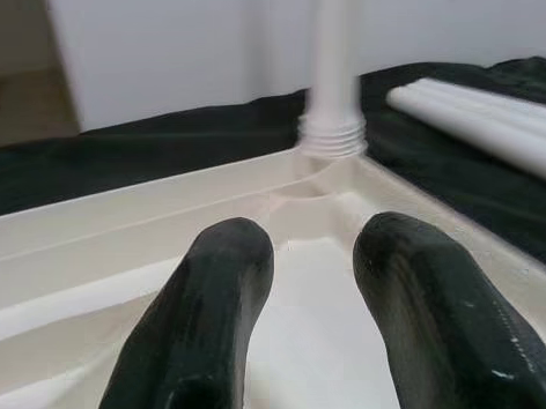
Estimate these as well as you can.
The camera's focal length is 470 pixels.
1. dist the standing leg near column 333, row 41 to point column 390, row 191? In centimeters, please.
11.8
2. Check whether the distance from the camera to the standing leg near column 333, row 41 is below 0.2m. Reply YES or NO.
NO.
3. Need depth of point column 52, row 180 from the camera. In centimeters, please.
39.5
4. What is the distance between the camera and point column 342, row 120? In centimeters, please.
37.0
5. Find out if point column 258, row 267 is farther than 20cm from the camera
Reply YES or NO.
NO.
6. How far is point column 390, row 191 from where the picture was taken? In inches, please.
13.4
